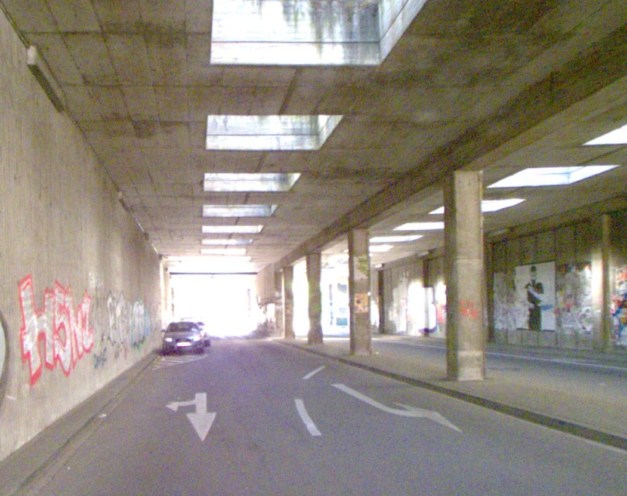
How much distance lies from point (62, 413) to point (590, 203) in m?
18.0

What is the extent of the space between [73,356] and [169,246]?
58.1 ft

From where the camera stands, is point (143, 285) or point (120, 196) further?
point (143, 285)

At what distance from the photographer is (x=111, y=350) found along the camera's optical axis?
1202 cm

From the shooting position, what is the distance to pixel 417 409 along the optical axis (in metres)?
9.28

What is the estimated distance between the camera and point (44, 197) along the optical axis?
23.3 ft

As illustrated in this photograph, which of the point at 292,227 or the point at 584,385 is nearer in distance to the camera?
the point at 584,385

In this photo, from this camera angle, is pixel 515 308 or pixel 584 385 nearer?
pixel 584 385

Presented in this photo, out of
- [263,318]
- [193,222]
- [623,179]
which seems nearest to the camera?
[623,179]

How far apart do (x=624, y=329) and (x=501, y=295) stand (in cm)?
720

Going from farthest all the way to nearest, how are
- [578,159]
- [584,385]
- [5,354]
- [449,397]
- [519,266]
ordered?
[519,266] → [578,159] → [584,385] → [449,397] → [5,354]

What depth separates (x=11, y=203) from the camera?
5751 mm

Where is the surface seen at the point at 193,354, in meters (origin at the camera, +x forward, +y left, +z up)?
(22.05, 5.19, -4.48)

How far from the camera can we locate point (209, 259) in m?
33.3

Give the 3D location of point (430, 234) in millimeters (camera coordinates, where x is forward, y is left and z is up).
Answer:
(25231, -4647, 438)

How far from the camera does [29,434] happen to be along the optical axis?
5841 mm

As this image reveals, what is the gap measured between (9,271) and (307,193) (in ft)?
33.4

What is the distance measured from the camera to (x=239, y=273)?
45067 millimetres

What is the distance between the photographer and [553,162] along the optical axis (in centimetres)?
1365

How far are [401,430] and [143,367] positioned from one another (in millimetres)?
10950

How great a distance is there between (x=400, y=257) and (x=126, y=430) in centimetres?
2989

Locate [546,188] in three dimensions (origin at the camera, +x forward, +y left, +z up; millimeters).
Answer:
(16901, -6070, 1475)

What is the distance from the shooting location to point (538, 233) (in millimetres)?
23621
